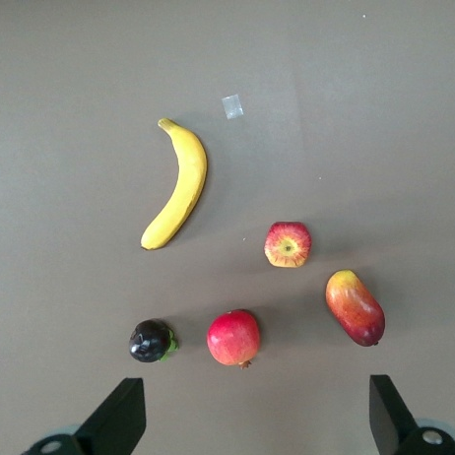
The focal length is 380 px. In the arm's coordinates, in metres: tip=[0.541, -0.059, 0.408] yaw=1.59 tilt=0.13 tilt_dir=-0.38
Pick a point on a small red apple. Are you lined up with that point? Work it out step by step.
Small red apple: pixel (288, 241)
Going straight down, the gripper lands at: (289, 232)
Offset right in the image ≈ -0.001 m
Offset up in the image ≈ -0.012 m
Image right, in the arm's axes = (cos(yaw), sin(yaw)) = (cos(1.59), sin(1.59)) = (-0.019, 1.000)
Image up, in the arm's axes = (-sin(yaw), cos(yaw)) = (-1.000, -0.019)
Move = offset right · image right + offset up · image up = -0.001 · (-0.019, 1.000) + (-0.012) · (-1.000, -0.019) = (0.012, -0.001) m
Target = tip + move = (0.541, -0.059) + (0.012, -0.001) = (0.553, -0.060) m
Length of the move = √(0.012² + (-0.001)²) = 0.012 m
Lined up (within 0.02 m)? 0.012 < 0.02, so yes
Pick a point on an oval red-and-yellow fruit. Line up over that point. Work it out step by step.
Oval red-and-yellow fruit: pixel (354, 305)
Going straight down, the gripper lands at: (289, 232)
Offset right in the image ≈ 0.090 m
Offset up in the image ≈ -0.108 m
Image right, in the arm's axes = (cos(yaw), sin(yaw)) = (cos(1.59), sin(1.59)) = (-0.019, 1.000)
Image up, in the arm's axes = (-sin(yaw), cos(yaw)) = (-1.000, -0.019)
Move = offset right · image right + offset up · image up = 0.090 · (-0.019, 1.000) + (-0.108) · (-1.000, -0.019) = (0.106, 0.092) m
Target = tip + move = (0.541, -0.059) + (0.106, 0.092) = (0.647, 0.033) m
Length of the move = √(0.106² + 0.092²) = 0.140 m
Lined up before the move (within 0.02 m)? 0.140 ≥ 0.02, so no
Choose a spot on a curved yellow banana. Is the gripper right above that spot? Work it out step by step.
Curved yellow banana: pixel (167, 222)
Going straight down, the gripper lands at: (289, 232)
Offset right in the image ≈ -0.172 m
Offset up in the image ≈ 0.014 m
Image right, in the arm's axes = (cos(yaw), sin(yaw)) = (cos(1.59), sin(1.59)) = (-0.019, 1.000)
Image up, in the arm's axes = (-sin(yaw), cos(yaw)) = (-1.000, -0.019)
Move = offset right · image right + offset up · image up = -0.172 · (-0.019, 1.000) + 0.014 · (-1.000, -0.019) = (-0.011, -0.172) m
Target = tip + move = (0.541, -0.059) + (-0.011, -0.172) = (0.530, -0.231) m
Length of the move = √((-0.011)² + (-0.172)²) = 0.172 m
Lined up (within 0.02 m)? 0.172 ≥ 0.02, so no
